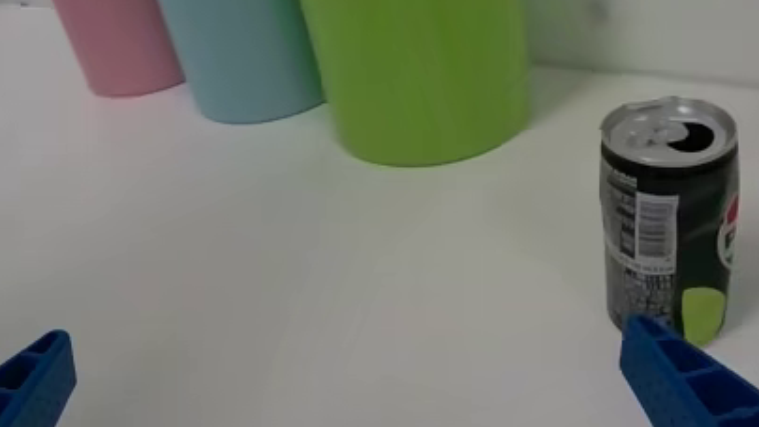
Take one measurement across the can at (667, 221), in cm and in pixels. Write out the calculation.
True size ≈ 5.2 cm
Edge pixels: (604, 221), (735, 221)
Size in the image = 735 − 604 = 131 px
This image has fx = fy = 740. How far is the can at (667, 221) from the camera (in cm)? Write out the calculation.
Depth = focal length × true size / size in the image = 740 × 5.2 / 131 = 29.4 cm
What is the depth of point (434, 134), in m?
0.494
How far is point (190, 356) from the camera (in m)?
0.393
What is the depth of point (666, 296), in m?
0.315
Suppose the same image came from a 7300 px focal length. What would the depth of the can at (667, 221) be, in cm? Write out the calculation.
Depth = focal length × true size / size in the image = 7300 × 5.2 / 131 = 289.8 cm
